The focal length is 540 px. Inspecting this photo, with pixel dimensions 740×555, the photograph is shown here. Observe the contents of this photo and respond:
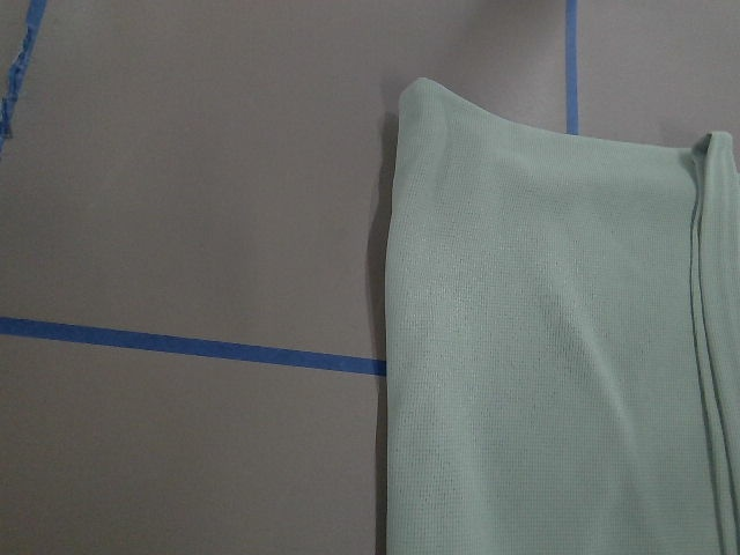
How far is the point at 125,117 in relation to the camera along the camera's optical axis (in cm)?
35.4

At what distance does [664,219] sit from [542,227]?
0.105 meters

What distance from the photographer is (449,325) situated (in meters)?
0.358

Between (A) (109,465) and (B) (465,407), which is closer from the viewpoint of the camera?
(A) (109,465)

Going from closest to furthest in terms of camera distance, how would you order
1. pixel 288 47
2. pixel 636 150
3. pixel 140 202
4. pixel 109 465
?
pixel 109 465
pixel 140 202
pixel 288 47
pixel 636 150

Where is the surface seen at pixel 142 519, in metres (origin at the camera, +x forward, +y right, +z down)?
(0.297, -0.126, 0.132)

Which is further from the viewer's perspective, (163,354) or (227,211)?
(227,211)

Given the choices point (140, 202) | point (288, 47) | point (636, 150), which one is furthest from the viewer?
point (636, 150)

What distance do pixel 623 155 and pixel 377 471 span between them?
30.7cm

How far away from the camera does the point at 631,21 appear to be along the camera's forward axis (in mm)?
466

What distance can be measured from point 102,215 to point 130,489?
165mm

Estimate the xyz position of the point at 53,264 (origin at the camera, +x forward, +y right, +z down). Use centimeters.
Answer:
(32.2, -19.0, -1.0)

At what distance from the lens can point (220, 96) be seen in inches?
14.60

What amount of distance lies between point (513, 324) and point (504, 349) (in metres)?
0.020

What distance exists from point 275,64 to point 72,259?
19.2 centimetres

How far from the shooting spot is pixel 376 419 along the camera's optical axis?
1.101 ft

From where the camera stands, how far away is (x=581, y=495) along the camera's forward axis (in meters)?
0.349

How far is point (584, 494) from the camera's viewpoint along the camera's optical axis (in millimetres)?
349

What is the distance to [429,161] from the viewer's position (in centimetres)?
38.9

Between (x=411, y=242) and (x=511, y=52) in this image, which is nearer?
(x=411, y=242)

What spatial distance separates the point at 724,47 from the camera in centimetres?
48.2

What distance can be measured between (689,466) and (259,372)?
0.298m

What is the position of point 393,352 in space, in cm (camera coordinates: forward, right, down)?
(34.6, 1.5, 4.6)
